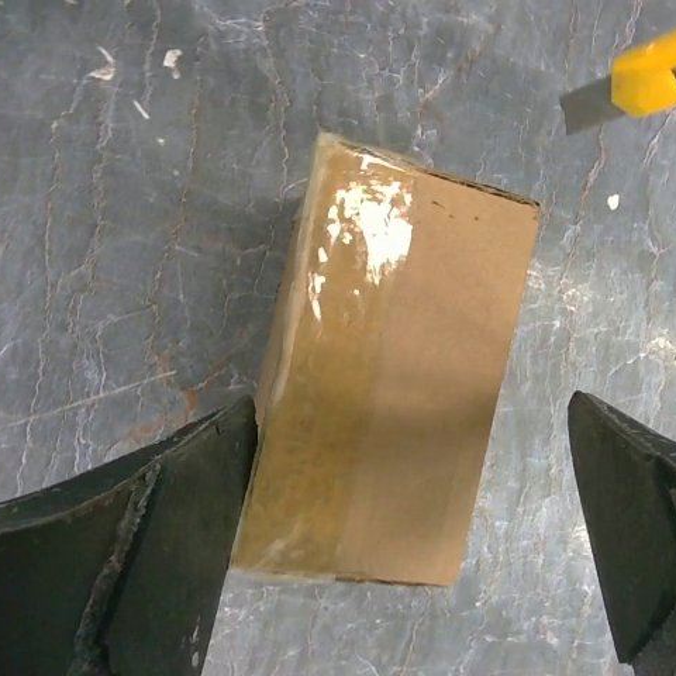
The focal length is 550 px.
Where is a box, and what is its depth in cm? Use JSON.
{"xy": [409, 259], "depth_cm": 14.0}
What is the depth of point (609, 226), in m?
0.270
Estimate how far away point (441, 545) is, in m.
0.151
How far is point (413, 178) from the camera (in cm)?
13.8
